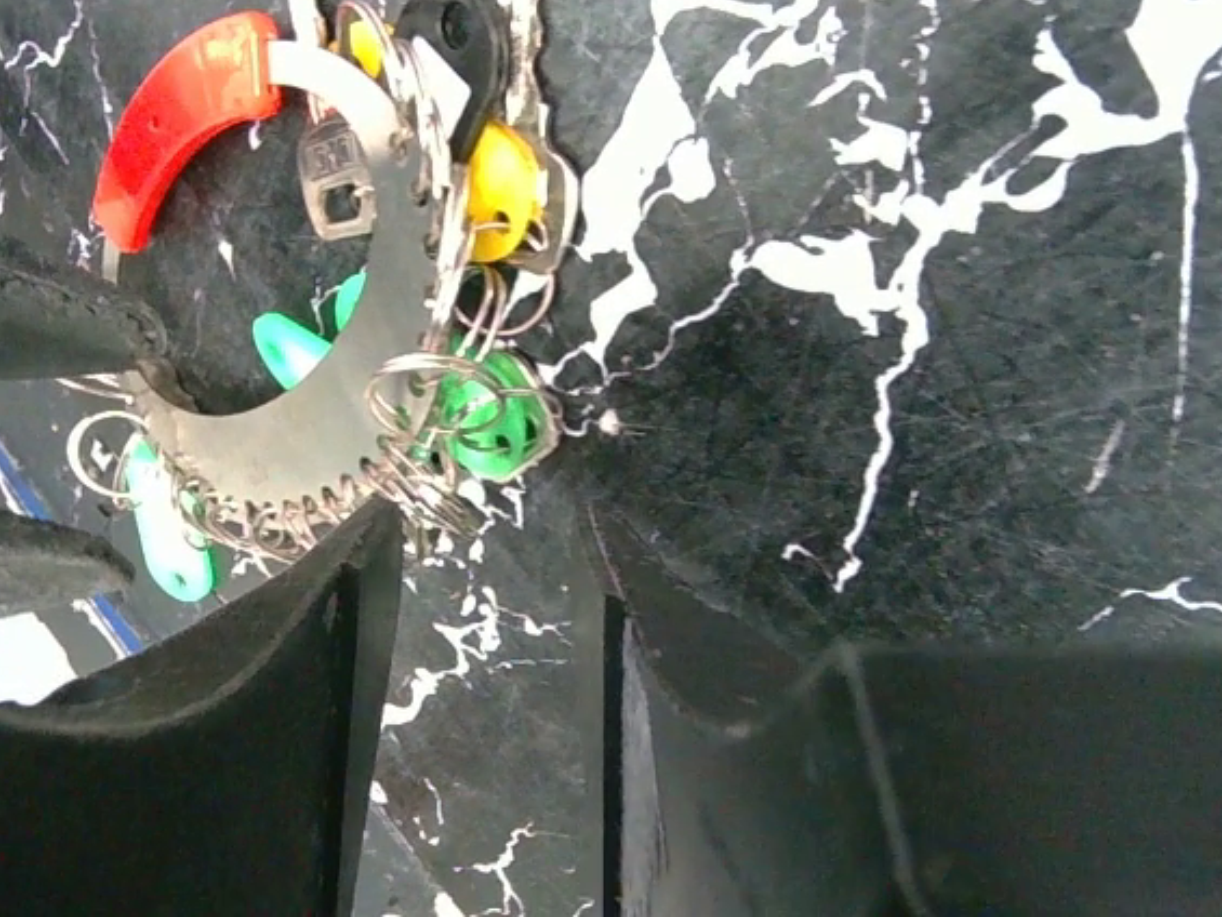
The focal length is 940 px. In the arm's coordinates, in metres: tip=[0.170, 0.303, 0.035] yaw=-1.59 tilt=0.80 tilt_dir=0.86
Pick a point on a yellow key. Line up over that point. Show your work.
Yellow key: at (505, 169)
Where the gripper would land: (556, 472)
Error right in the image ≈ -0.005 m
Error up in the image ≈ 0.053 m
Image right, in the arm's axes = (cos(yaw), sin(yaw)) = (cos(-1.59), sin(-1.59)) = (-0.019, -1.000)
Image up, in the arm's axes = (-sin(yaw), cos(yaw)) = (1.000, -0.019)
Move = error right × image right + error up × image up = -0.005 × (-0.019, -1.000) + 0.053 × (1.000, -0.019) = (0.053, 0.004) m
New position = tip + move = (0.170, 0.303) + (0.053, 0.004) = (0.223, 0.307) m
Distance to move = √(0.053² + 0.004²) = 0.053 m
Lined up before the move (within 0.02 m)? 0.053 ≥ 0.02, so no
